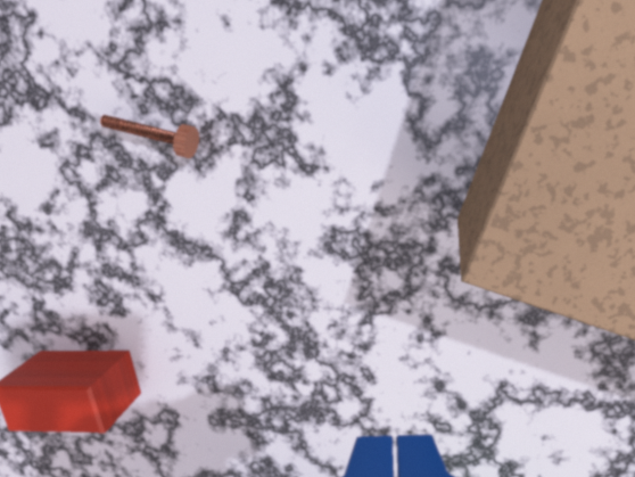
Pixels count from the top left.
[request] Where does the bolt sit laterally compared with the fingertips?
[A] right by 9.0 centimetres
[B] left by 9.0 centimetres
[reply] [B]
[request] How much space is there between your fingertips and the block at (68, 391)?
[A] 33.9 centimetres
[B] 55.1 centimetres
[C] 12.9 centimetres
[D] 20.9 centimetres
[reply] [D]
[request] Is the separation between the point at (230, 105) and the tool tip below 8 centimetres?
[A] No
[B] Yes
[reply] [A]
